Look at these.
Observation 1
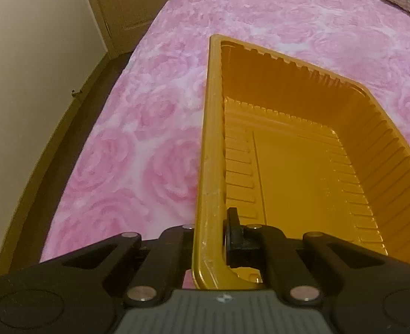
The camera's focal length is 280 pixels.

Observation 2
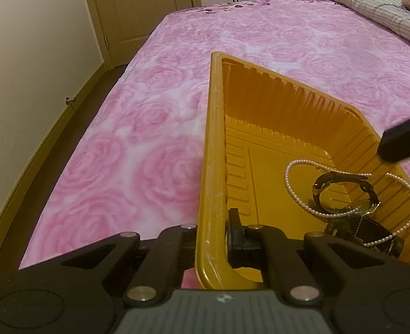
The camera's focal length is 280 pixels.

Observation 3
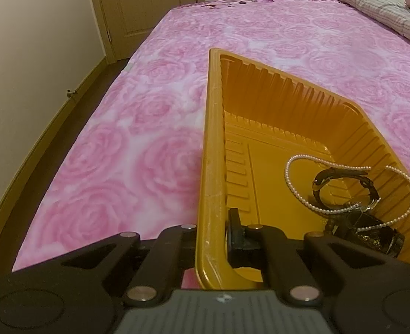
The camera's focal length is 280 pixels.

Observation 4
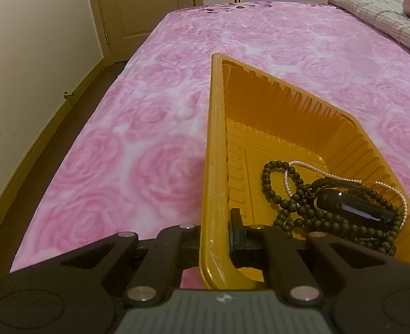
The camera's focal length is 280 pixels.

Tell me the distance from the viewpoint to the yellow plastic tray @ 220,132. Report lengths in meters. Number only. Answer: 0.169
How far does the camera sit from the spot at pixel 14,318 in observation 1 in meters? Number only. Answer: 0.045
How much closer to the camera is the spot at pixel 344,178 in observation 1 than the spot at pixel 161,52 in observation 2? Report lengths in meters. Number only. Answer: 0.410
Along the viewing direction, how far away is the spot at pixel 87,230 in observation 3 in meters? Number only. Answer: 0.258
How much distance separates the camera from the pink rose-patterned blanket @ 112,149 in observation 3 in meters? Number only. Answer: 0.355
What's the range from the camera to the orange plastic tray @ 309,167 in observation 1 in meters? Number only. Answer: 0.255
